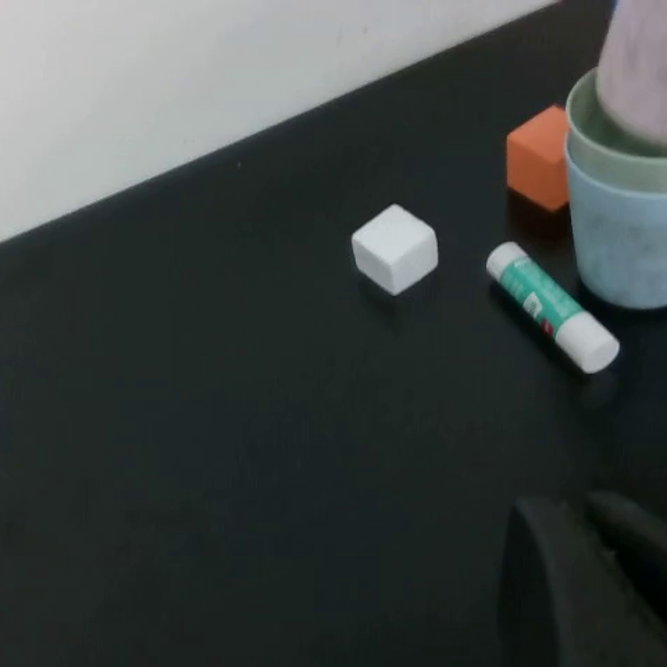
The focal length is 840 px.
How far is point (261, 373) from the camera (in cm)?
47.4
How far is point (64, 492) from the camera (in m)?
0.452
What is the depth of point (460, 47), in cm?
64.8
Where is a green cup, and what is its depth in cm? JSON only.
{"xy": [616, 159], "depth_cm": 36.4}
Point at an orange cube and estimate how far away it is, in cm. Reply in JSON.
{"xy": [535, 145], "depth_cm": 49.1}
